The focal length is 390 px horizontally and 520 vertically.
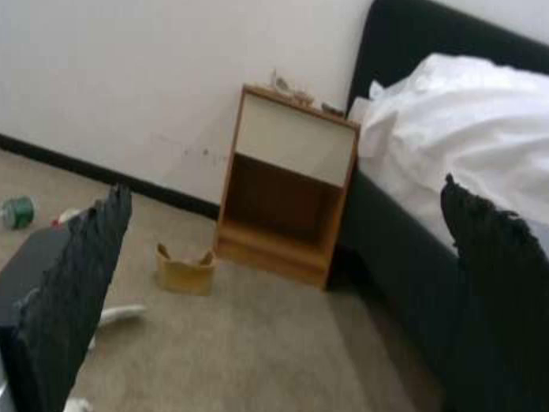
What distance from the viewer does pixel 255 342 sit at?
94.8 centimetres

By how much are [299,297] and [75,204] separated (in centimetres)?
78.9

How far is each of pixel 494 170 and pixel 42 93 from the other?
5.084ft

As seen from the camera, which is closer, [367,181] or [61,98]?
[367,181]

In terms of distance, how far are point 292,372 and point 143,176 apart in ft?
3.111

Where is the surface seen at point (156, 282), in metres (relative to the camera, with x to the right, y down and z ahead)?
(-0.322, 0.157, 1.031)

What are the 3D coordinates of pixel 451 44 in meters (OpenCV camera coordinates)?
(0.666, -0.457, 1.463)

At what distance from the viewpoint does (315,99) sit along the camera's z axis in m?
1.530

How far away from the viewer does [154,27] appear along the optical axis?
1454 mm

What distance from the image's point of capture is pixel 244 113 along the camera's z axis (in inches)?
47.85

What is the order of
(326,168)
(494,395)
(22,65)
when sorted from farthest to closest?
(22,65)
(326,168)
(494,395)

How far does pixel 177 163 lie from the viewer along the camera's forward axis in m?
1.542

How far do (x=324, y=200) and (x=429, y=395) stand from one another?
66.3cm

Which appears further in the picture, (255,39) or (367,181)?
(255,39)

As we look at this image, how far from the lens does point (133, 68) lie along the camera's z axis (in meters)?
1.474

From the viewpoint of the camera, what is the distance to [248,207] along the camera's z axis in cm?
154.0

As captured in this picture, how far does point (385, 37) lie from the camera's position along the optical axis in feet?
4.757

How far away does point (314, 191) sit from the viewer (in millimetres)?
1558

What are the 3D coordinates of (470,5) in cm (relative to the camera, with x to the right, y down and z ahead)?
(75.4, -57.9, 149.7)

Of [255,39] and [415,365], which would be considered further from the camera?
[255,39]

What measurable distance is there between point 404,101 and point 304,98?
46.7 centimetres

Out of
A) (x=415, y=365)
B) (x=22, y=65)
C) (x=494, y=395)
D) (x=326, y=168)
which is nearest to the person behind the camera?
(x=494, y=395)

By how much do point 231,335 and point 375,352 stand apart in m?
0.414
